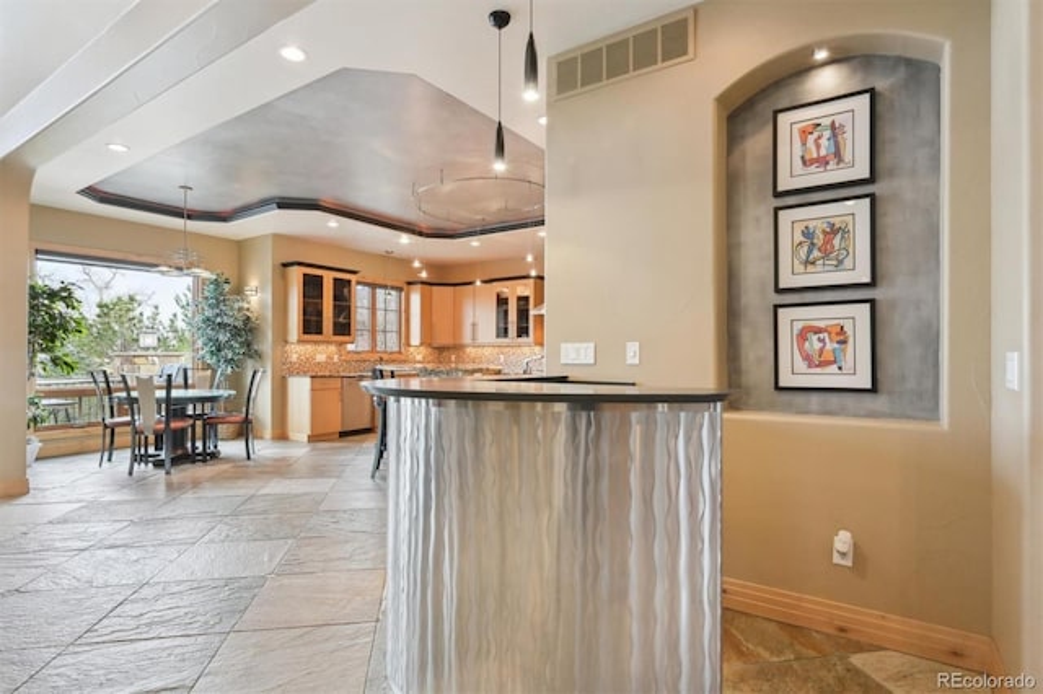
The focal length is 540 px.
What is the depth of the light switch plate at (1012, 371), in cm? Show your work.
Edge pixels: (1012, 351), (1012, 390)
Real span ≈ 12.7 cm
Apparent span = 390 - 351 = 39 px
Distance from the camera = focal length × real span / apparent span = 540 × 12.7 / 39 = 175.8 cm
